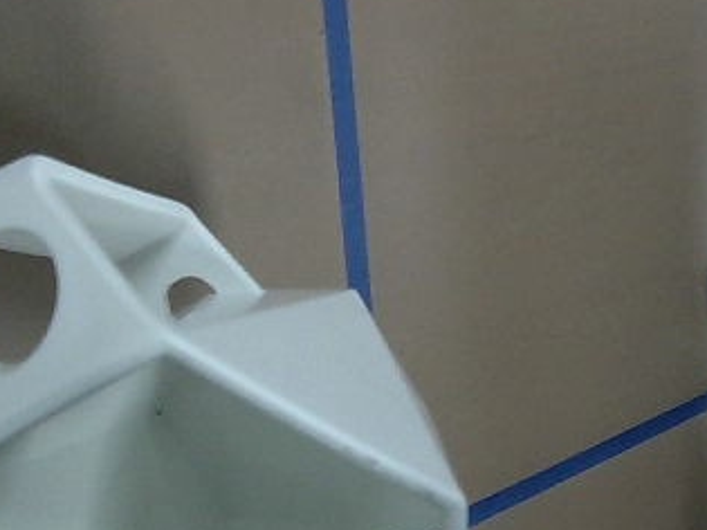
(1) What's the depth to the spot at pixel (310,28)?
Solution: The depth is 34.3cm.
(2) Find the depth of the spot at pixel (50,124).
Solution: The depth is 29.9cm.
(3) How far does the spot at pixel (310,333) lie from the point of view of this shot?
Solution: That's 20.2cm.
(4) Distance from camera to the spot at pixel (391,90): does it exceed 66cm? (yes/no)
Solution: no
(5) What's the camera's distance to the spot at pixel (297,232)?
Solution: Around 35.6cm.
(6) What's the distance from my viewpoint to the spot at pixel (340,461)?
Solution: It's roughly 19.2cm from the lens.
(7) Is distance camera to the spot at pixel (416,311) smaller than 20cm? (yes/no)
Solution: no
